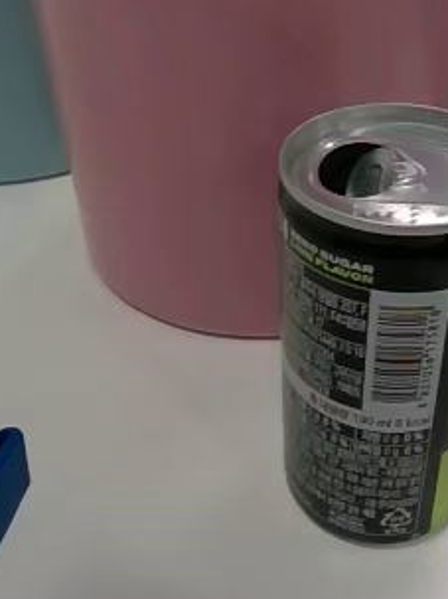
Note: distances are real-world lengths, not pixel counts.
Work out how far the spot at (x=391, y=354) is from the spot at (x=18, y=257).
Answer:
Approximately 19.6 cm.
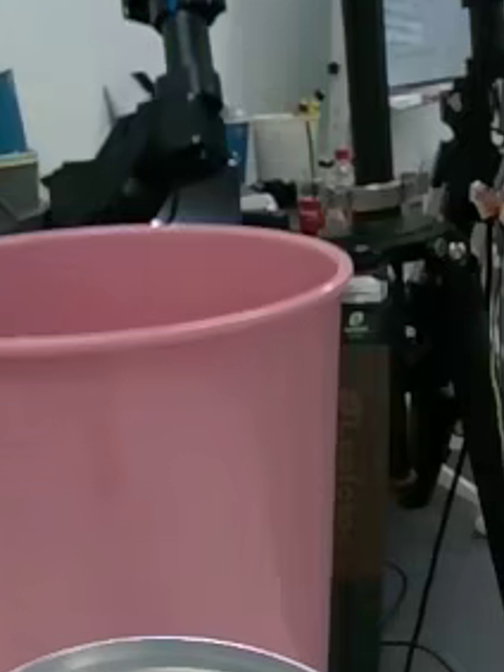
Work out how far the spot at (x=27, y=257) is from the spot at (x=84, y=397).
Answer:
Approximately 15.3 cm.
